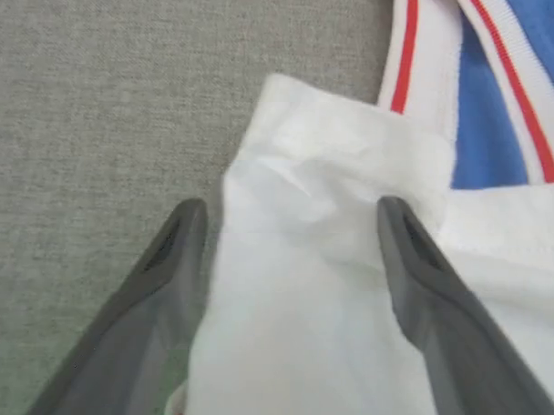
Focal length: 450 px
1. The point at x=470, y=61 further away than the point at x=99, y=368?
yes
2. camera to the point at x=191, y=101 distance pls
approx. 5.1 inches
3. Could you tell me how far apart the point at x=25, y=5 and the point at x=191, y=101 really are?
approx. 2.6 inches
